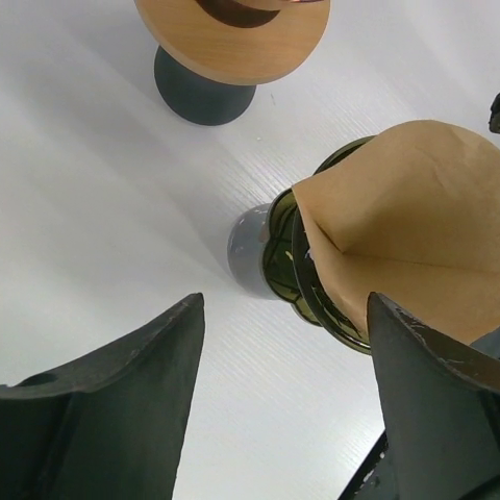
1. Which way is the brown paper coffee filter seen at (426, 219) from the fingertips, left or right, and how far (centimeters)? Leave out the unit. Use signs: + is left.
-7.0
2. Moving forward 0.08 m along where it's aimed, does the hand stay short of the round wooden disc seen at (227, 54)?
Yes.
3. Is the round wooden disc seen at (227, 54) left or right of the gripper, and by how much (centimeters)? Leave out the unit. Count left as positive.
3.4
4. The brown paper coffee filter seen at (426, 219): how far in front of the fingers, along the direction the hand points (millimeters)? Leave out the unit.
60
